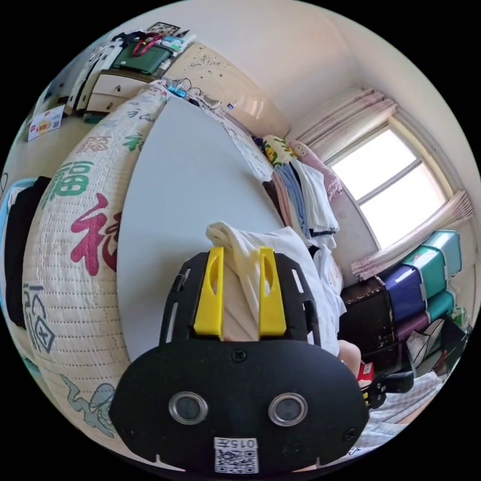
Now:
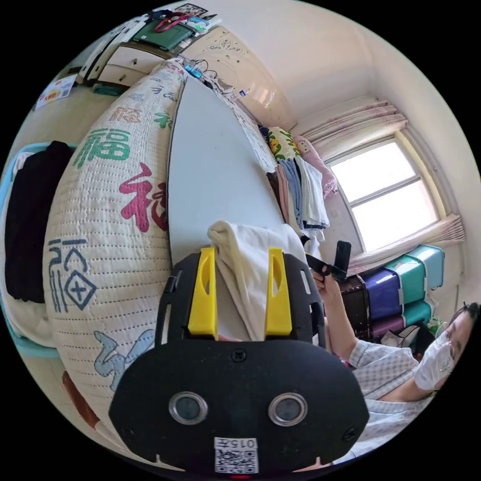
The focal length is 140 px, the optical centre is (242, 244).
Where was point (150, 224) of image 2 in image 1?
[100, 266]
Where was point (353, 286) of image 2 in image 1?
[373, 289]
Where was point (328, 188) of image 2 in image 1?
[333, 189]
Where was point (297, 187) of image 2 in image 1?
[297, 193]
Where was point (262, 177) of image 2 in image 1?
[257, 187]
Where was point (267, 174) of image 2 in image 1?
[264, 183]
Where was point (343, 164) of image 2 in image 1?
[344, 162]
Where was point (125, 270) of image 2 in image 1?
[75, 320]
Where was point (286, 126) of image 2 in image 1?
[280, 133]
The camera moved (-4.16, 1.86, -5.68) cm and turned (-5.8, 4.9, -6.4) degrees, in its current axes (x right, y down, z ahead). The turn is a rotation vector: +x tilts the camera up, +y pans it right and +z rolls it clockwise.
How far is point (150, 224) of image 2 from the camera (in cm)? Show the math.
Same point in image 1: (100, 266)
Lens distortion: too large to triangulate
Depth ≈ 13.7 cm
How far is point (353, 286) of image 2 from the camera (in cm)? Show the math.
Same point in image 1: (373, 289)
Lens distortion: too large to triangulate
Depth ≈ 91.4 cm
